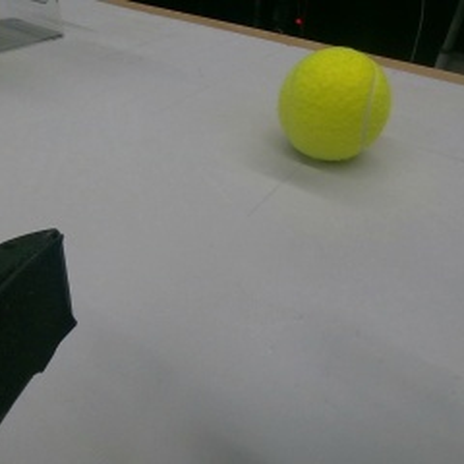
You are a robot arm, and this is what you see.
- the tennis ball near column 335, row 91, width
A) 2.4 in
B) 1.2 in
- A
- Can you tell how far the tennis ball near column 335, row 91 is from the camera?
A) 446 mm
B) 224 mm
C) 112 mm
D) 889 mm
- B
